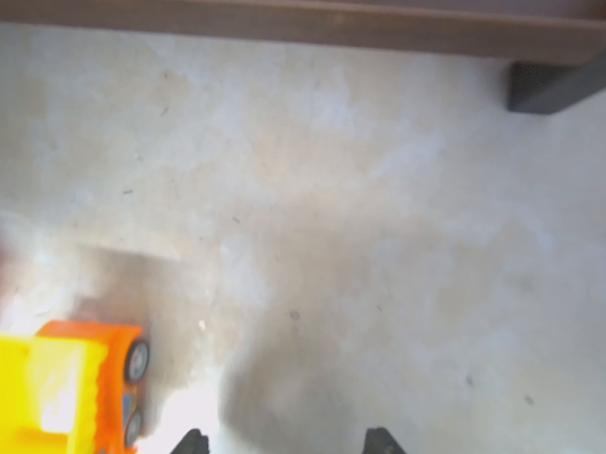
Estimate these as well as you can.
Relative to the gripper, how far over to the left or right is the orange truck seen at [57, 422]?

Left by 6.7 cm.

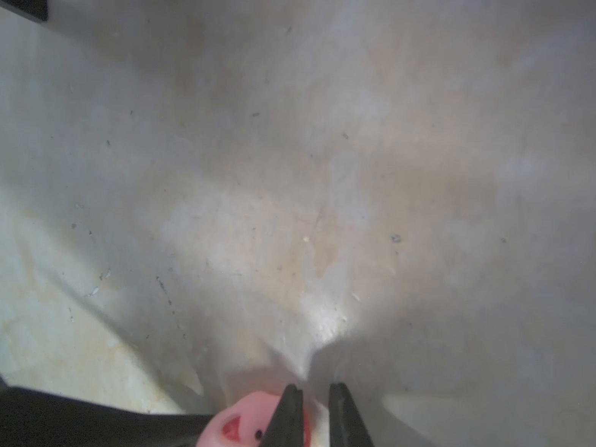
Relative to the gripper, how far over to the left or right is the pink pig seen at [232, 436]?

Left by 3.5 cm.

